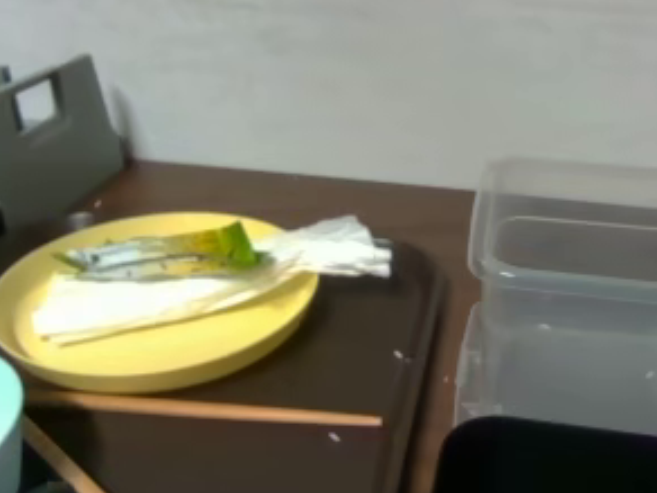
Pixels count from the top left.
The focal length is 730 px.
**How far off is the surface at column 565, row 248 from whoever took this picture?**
~40.6 centimeters

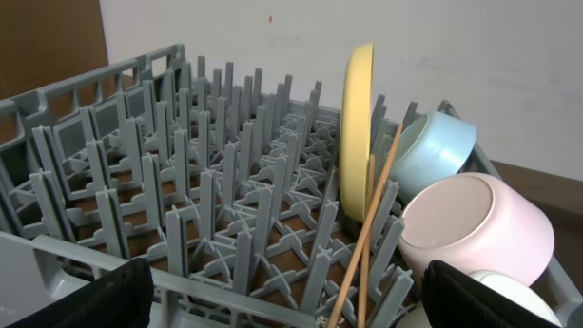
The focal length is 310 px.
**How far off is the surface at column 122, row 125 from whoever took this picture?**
~39.3 centimeters

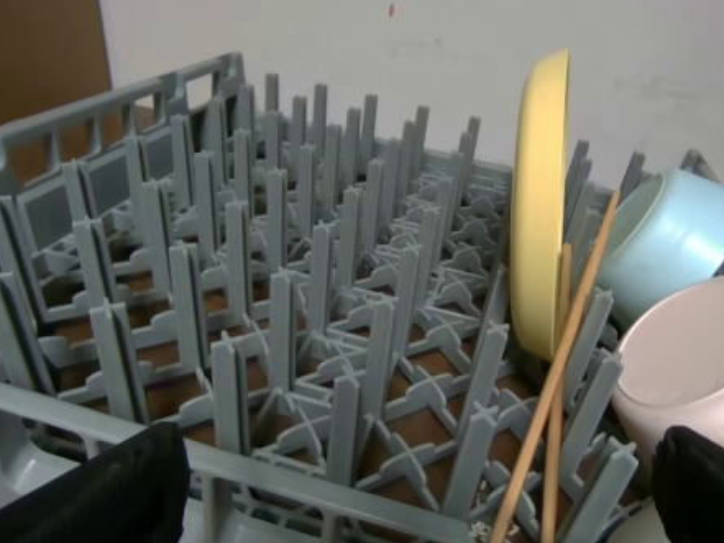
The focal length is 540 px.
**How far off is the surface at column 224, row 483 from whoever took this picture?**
~17.1 centimeters

